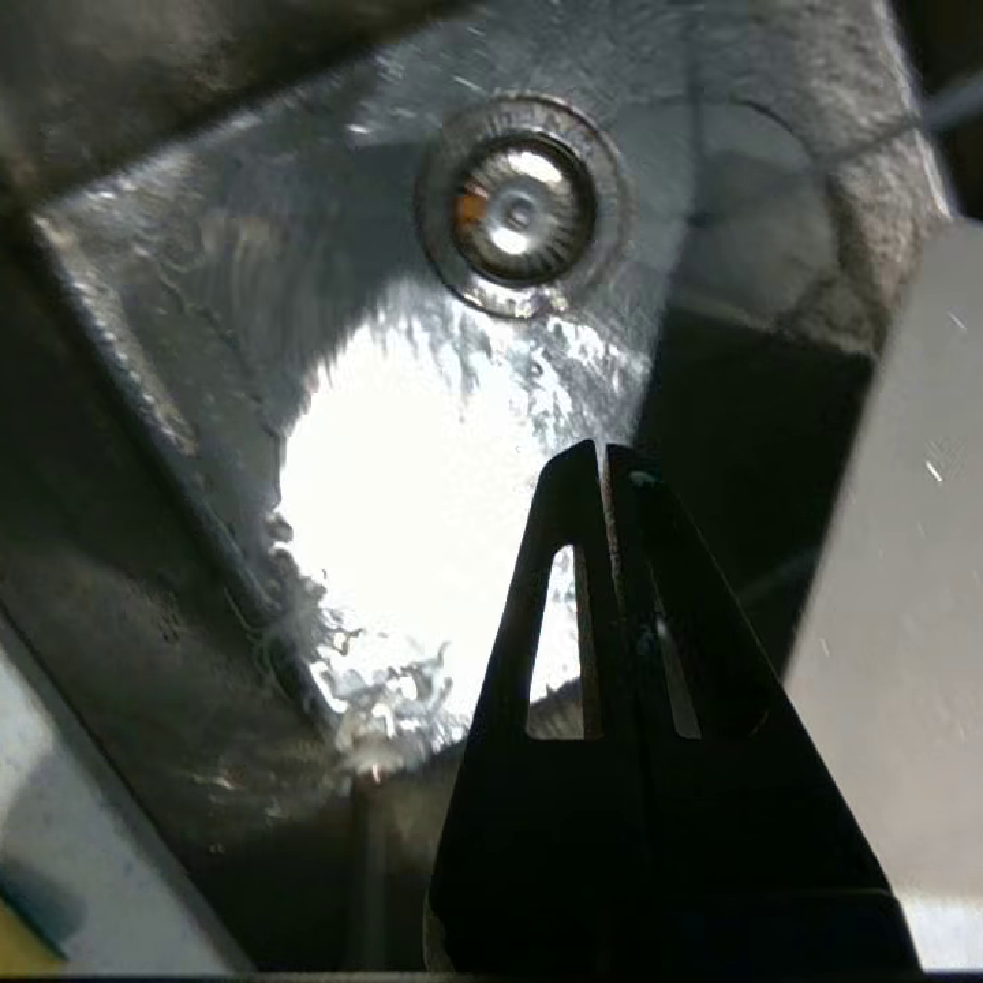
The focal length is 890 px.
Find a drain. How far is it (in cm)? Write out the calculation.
Location: (520, 179)
Edges: (520, 100), (520, 316)
Apparent size = 316 - 100 = 216 px
Real size ≈ 11.5 cm
Distance from the camera = focal length · real size / apparent size = 890 · 11.5 / 216 = 47.4 cm
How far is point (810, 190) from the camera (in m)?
0.510
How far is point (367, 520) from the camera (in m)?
0.500
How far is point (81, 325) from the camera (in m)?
0.444
